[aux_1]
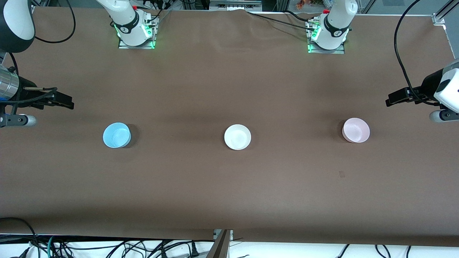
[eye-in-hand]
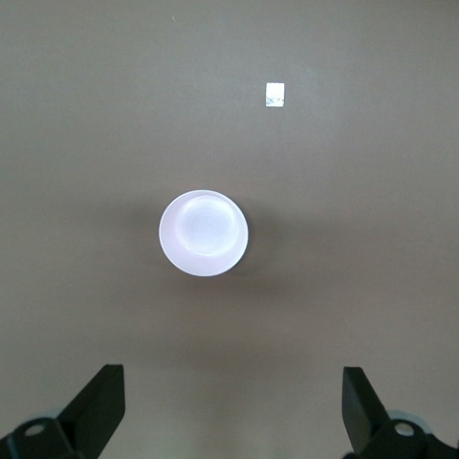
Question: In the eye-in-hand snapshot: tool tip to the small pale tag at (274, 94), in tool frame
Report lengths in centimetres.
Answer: 3.2cm right, 21.9cm up and 35.2cm forward

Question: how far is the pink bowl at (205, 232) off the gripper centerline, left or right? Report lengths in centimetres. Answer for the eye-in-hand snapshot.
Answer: 6.7cm left

